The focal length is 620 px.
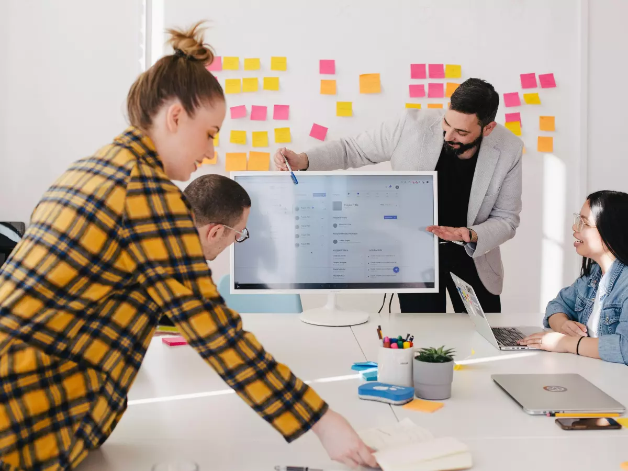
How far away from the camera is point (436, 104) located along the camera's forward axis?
3305 millimetres

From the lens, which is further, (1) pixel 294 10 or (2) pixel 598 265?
(1) pixel 294 10

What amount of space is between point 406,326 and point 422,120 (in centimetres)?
86

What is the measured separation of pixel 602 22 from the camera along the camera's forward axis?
3354mm

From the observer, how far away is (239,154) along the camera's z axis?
10.7 ft

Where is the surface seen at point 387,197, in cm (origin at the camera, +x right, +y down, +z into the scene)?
(24, -12, 201)

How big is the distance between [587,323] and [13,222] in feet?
8.88

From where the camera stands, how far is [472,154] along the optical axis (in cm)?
236

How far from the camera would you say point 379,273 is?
2.01 m

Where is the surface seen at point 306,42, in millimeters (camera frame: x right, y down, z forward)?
(-40, -1017, 3264)

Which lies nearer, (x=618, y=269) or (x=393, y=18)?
(x=618, y=269)

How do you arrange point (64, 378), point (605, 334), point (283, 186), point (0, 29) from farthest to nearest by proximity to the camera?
1. point (0, 29)
2. point (283, 186)
3. point (605, 334)
4. point (64, 378)

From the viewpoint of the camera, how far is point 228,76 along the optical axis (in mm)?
3271

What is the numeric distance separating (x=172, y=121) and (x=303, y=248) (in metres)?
1.08

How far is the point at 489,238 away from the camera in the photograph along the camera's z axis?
2.20 metres

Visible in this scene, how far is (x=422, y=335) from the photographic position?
1863 mm

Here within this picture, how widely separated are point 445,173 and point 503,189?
0.23 meters

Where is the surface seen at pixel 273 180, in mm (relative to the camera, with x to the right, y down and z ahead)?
(-131, -177, 2002)

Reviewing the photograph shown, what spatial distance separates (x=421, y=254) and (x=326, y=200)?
355 mm

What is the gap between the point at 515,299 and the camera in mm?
3395

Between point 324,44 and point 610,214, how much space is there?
1919 mm

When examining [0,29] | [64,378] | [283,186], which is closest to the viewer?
[64,378]
